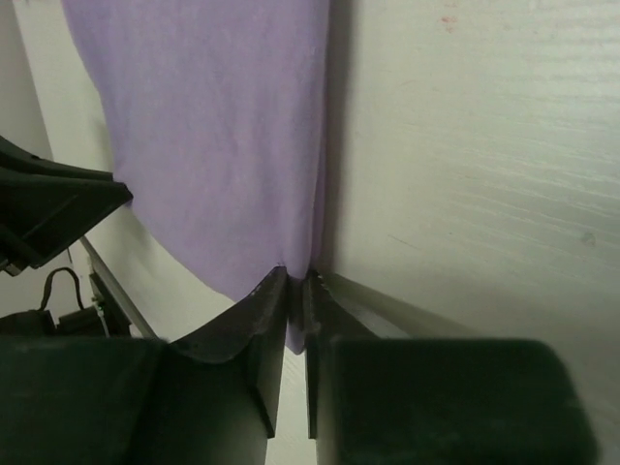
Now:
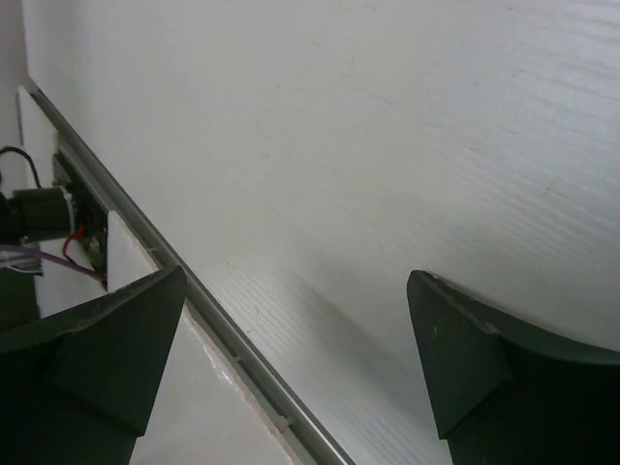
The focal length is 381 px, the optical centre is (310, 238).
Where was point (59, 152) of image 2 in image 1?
[94, 273]
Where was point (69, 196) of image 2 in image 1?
[101, 313]
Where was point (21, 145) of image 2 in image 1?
[71, 264]
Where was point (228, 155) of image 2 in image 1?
[185, 294]
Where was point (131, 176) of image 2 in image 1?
[138, 298]
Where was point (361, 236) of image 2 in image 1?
hidden
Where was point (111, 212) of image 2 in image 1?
[132, 325]
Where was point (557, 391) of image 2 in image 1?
on the gripper
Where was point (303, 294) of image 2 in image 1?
hidden
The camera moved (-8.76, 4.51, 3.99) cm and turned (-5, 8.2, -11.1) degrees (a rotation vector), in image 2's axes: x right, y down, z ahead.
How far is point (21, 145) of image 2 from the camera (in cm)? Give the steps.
Same point in image 1: (71, 264)
Lens distortion: small
With the camera's turn undone = (71, 264) rotated by (5, -8.2, 11.1) degrees = (-11, 174)
Disparity in x = -11 - 21 = -32 px
Pixels from centre = -11 - 310 = -321 px
Depth = (focal length * move right - pixels from centre * move ahead) / disparity = (381 * (-8.76) - (-321) * 3.99) / (-32) = (-3337.56 - (-1280.79)) / (-32) = -2056.77 / (-32) = 64.3 cm
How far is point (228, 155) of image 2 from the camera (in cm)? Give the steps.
Same point in image 1: (185, 294)
Lens distortion: small
With the camera's turn undone = (185, 294) rotated by (5, -8.2, 11.1) degrees = (117, 231)
Disparity in x = 117 - 228 = -111 px
Pixels from centre = 117 - 310 = -193 px
Depth = (focal length * move right - pixels from centre * move ahead) / disparity = (381 * (-8.76) - (-193) * 3.99) / (-111) = (-3337.56 - (-770.07)) / (-111) = -2567.49 / (-111) = 23.1 cm
